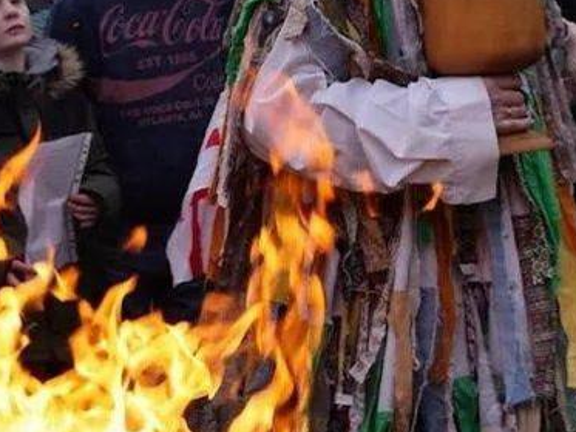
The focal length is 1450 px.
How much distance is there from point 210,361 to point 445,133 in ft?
1.99

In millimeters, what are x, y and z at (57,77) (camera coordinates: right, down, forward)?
(-691, -416, 4346)

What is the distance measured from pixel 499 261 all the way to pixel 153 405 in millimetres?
912

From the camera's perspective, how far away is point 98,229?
443cm

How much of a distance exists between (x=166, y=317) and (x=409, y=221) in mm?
1873

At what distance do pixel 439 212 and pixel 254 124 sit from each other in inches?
16.2

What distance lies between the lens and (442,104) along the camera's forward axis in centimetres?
266

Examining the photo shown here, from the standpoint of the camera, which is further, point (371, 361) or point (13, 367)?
point (371, 361)

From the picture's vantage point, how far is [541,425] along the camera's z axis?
9.78 feet

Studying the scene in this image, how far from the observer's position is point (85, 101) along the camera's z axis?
4465 mm

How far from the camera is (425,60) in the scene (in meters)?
2.82

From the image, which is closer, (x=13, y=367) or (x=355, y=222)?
(x=13, y=367)

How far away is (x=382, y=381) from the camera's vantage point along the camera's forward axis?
2828mm

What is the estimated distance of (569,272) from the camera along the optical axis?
2.95 metres

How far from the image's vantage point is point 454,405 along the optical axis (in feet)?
9.49

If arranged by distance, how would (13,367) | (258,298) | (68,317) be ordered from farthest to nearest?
(68,317), (258,298), (13,367)

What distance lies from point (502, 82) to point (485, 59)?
0.24ft

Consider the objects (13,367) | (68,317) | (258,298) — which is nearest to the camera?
(13,367)

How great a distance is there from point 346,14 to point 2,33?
1.83 m

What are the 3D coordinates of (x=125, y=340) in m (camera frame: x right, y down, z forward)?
(-0.26, 0.20, 2.38)

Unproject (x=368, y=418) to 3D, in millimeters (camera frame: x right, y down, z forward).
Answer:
(157, 397, 2847)

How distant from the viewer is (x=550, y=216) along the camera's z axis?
2.92m
